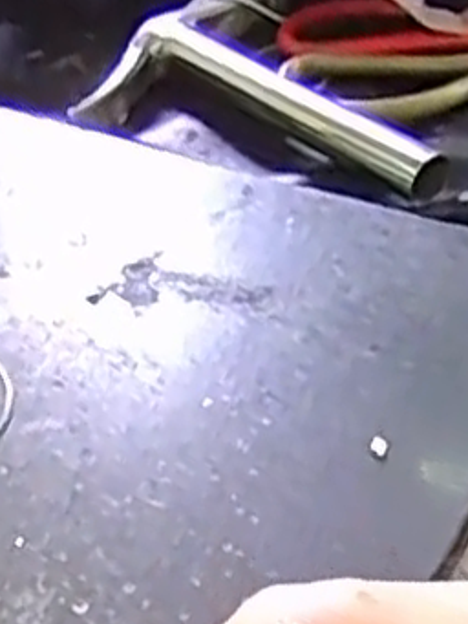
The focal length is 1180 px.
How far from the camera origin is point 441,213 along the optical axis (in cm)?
47.6

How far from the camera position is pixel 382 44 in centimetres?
57.9

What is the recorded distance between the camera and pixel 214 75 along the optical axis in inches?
21.99

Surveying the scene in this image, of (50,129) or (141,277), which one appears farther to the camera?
(50,129)

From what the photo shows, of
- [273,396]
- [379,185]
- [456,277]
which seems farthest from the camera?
[379,185]

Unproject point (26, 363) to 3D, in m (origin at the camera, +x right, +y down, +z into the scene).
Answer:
(-0.072, 0.018, 0.404)

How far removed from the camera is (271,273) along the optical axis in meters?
0.438

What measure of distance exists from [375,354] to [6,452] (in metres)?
0.128

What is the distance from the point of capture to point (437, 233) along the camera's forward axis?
17.83 inches

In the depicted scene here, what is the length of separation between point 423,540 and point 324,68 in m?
0.297

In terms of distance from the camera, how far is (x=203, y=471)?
0.363 metres

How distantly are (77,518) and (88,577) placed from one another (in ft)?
0.075

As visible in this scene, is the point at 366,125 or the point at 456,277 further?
the point at 366,125

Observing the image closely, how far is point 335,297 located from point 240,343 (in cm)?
4.1

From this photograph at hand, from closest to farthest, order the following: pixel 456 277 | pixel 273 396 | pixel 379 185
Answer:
1. pixel 273 396
2. pixel 456 277
3. pixel 379 185

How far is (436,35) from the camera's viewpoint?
1.923ft

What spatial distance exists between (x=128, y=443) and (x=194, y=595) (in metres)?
0.065

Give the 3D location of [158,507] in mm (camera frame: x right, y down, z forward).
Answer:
(-23, 59, 351)

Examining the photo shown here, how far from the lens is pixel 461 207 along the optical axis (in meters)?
0.475

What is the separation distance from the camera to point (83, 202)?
482mm

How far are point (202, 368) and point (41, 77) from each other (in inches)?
10.34

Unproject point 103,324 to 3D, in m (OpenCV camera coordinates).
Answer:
(-0.046, 0.005, 0.418)

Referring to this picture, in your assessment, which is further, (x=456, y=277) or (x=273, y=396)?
(x=456, y=277)
